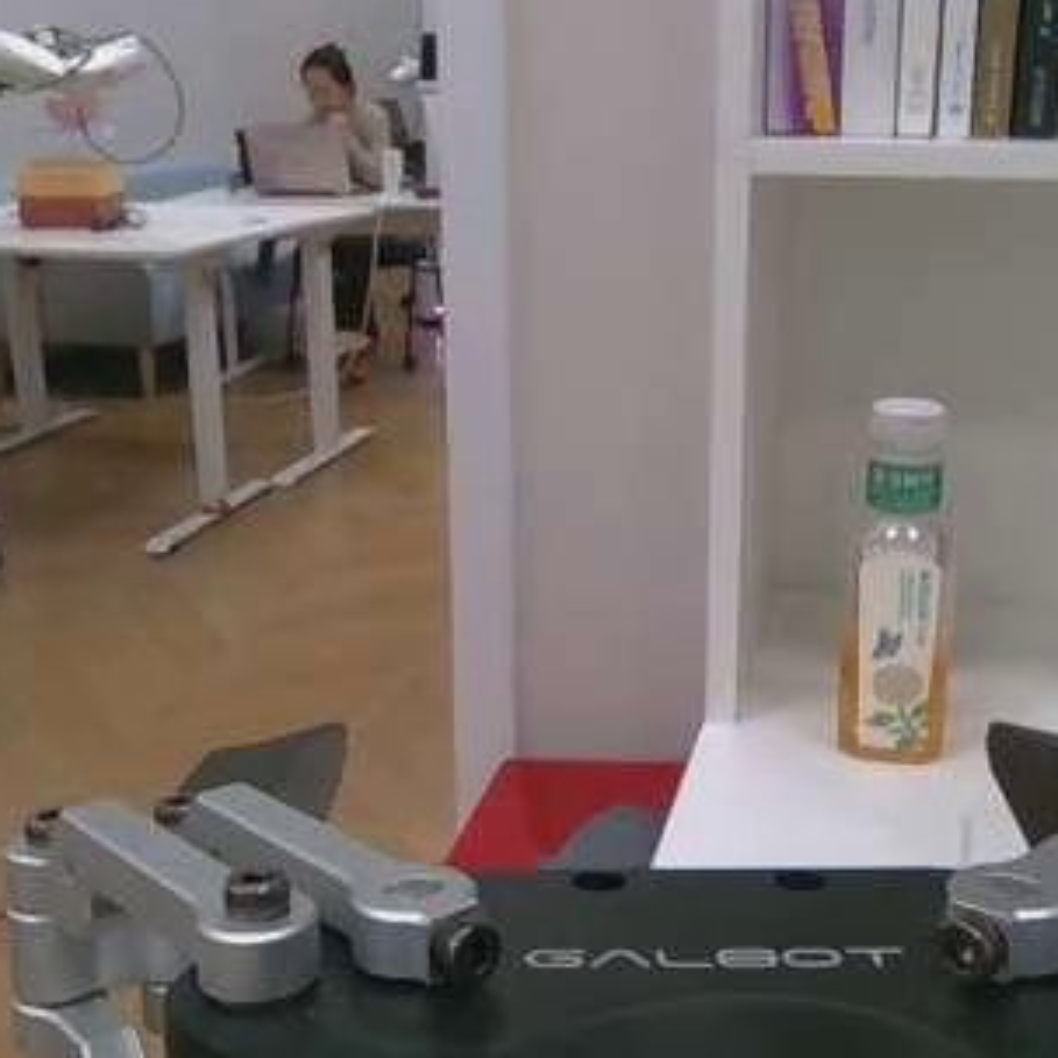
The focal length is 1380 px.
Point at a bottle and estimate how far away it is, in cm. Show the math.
Location: (899, 630)
Endpoints: (893, 399), (893, 762)
Span in the image = 762 − 399 = 363 px
True span ≈ 20.7 cm
Distance from the camera = focal length × true span ÷ span in the image = 1380 × 20.7 ÷ 363 = 78.7 cm
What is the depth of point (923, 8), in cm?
75.1
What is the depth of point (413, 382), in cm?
490.2
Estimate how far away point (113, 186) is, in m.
3.417
